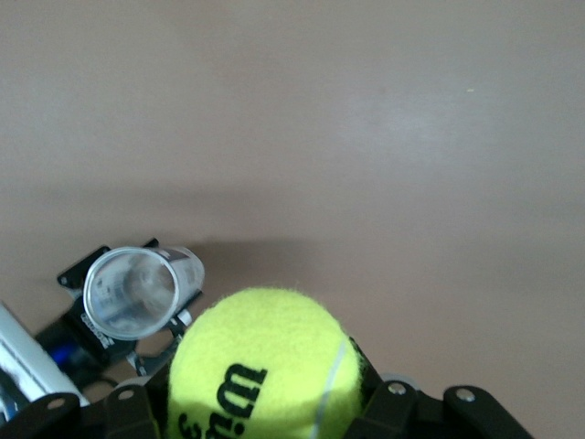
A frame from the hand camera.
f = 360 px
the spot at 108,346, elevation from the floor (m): 0.165
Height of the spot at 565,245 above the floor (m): 0.000
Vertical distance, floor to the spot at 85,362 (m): 0.179
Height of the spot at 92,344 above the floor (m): 0.172
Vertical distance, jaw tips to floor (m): 0.329
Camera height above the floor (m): 0.480
